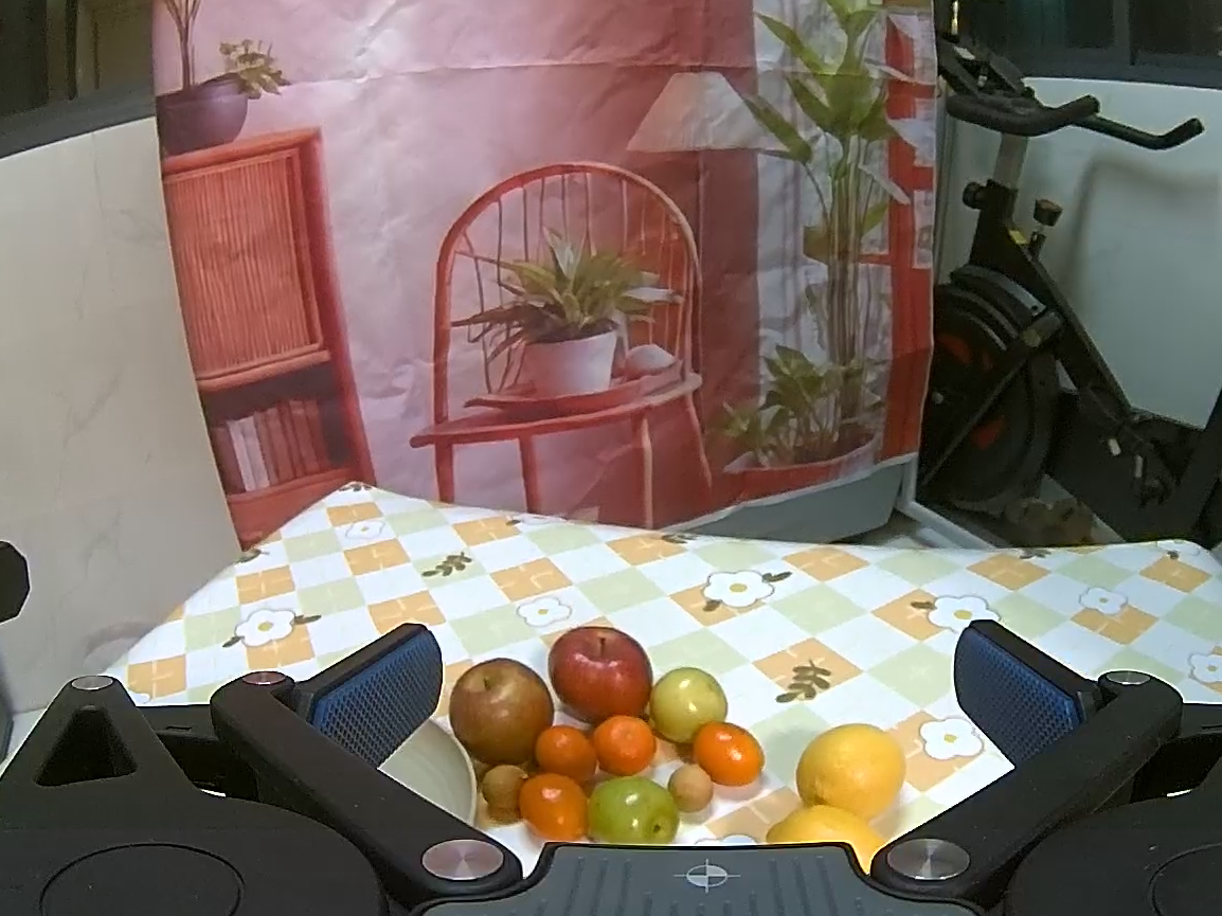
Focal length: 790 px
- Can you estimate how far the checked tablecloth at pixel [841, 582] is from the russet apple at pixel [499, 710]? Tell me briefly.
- Straight line: 13.0 inches.
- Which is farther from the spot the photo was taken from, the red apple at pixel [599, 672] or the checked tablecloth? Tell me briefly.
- The checked tablecloth is the more distant one.
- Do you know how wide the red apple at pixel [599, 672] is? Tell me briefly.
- Best guess: 2.6 inches.
